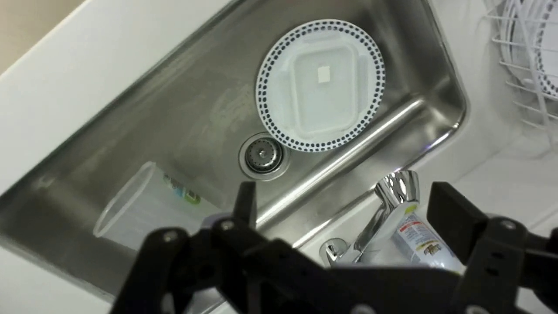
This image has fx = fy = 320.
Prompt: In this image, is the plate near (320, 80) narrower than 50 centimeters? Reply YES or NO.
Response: YES

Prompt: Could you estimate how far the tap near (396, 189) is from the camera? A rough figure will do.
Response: approx. 0.41 meters

